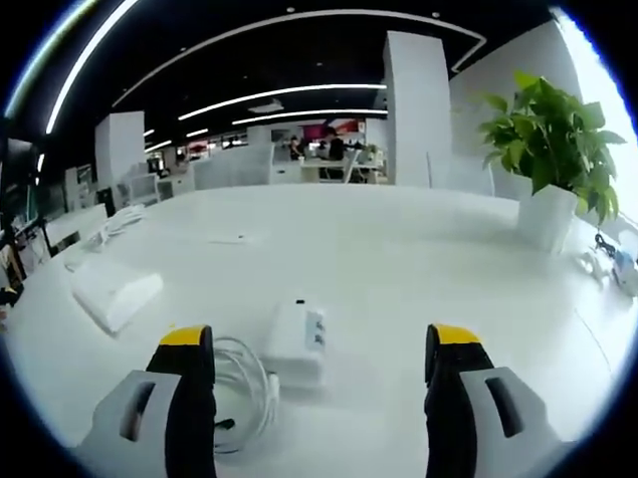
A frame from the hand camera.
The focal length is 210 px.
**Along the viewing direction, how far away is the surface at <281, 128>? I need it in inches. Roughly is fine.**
172

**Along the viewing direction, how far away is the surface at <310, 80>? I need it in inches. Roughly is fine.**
133

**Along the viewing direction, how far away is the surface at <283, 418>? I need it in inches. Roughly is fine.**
4

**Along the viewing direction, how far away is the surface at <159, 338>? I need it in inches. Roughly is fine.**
5

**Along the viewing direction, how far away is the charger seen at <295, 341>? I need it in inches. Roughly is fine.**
4

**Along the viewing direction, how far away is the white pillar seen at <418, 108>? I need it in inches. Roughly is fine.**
80

